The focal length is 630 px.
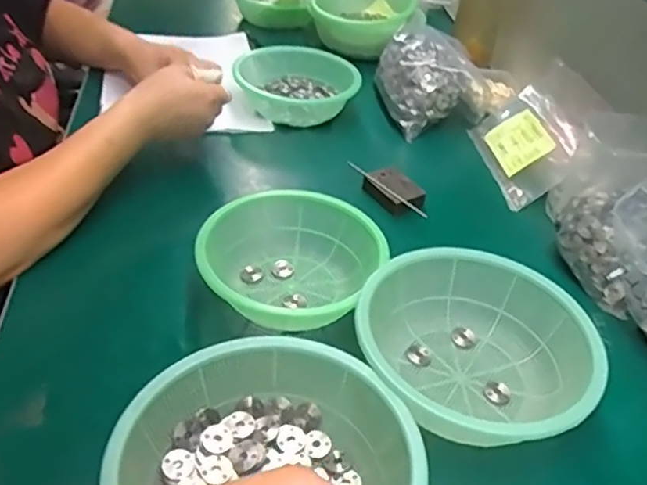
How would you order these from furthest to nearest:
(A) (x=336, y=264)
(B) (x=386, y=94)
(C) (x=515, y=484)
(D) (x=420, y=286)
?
(B) (x=386, y=94) → (A) (x=336, y=264) → (D) (x=420, y=286) → (C) (x=515, y=484)

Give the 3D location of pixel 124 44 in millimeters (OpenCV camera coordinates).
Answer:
(-274, -272, 874)

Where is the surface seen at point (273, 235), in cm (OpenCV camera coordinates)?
(-4.9, -0.7, 61.4)

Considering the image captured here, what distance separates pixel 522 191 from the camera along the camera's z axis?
0.725m

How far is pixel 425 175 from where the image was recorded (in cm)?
85.7

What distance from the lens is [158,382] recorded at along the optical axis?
418 mm

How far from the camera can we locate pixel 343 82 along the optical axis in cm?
88.5

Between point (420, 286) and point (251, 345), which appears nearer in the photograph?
point (251, 345)

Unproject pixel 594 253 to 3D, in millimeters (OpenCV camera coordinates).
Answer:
(262, 10, 593)

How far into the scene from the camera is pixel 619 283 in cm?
58.8

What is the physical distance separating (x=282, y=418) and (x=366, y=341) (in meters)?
0.084

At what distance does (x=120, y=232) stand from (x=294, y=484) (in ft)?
1.467

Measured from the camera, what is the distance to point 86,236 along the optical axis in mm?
622

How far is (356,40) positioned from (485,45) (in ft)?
0.685

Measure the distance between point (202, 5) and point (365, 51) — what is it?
1.261ft

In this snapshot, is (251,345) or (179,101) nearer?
(251,345)

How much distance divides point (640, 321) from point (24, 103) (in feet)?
2.314

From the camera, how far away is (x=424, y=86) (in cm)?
81.2

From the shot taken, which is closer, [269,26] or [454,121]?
[454,121]

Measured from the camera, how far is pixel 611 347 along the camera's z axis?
21.84 inches

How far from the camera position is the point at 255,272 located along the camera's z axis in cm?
58.9

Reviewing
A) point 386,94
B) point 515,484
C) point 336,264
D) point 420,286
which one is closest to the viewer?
point 515,484

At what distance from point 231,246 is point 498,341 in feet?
0.868
